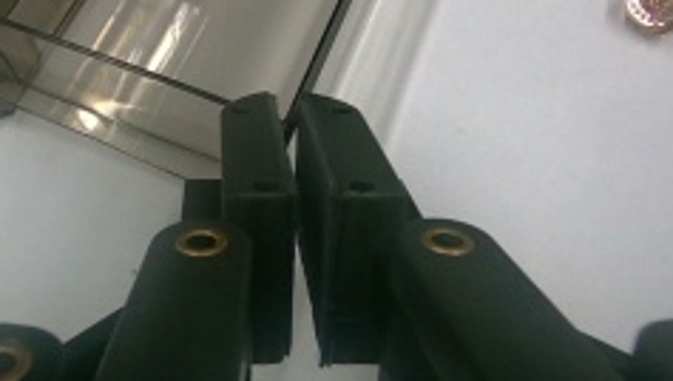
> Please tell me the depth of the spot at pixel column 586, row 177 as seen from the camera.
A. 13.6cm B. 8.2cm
A
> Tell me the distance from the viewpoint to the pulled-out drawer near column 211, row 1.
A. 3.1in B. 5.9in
B
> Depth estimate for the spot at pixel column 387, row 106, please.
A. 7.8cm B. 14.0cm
B
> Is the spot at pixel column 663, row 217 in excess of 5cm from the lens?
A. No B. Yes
B
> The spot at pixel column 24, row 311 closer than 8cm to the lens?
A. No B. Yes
A
